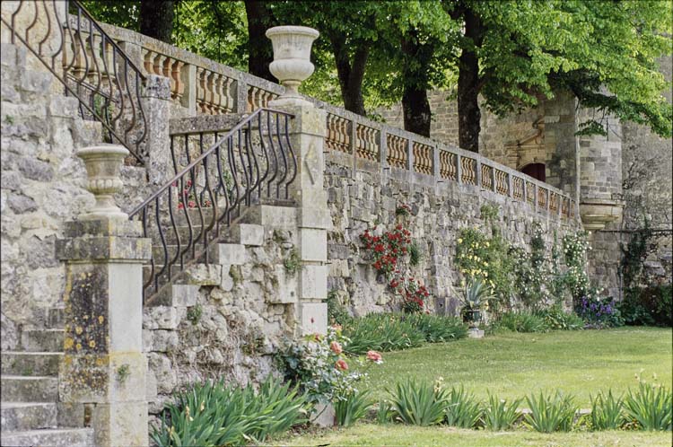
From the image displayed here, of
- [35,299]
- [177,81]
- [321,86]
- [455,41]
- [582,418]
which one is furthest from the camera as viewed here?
[321,86]

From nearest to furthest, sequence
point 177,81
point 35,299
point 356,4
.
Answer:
point 35,299, point 177,81, point 356,4

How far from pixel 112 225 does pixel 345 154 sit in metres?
10.2

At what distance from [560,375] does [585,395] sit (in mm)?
1912

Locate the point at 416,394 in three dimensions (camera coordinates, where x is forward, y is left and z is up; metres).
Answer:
(9.76, -0.72, -1.54)

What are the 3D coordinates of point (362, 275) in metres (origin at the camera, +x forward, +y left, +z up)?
(17.83, -0.42, -0.85)

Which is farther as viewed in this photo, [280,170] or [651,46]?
[651,46]

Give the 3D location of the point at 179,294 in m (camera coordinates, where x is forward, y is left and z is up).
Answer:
(8.42, 1.22, -0.55)

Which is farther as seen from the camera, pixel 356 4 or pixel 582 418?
pixel 356 4

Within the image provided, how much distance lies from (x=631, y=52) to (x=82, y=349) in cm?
2083

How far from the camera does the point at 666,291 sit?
1227 inches

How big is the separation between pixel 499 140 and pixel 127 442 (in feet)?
93.7

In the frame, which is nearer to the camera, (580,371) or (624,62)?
(580,371)

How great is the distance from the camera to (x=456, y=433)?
365 inches

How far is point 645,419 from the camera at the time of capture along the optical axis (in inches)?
367

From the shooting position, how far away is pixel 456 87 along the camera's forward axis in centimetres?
3341

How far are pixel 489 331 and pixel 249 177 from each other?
1232cm

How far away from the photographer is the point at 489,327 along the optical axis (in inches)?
847

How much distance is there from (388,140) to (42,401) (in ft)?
40.3

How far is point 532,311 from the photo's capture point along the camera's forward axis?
25.4 metres

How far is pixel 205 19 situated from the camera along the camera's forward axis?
85.6 feet

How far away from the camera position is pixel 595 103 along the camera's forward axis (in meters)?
29.1

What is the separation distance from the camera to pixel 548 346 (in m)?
18.0
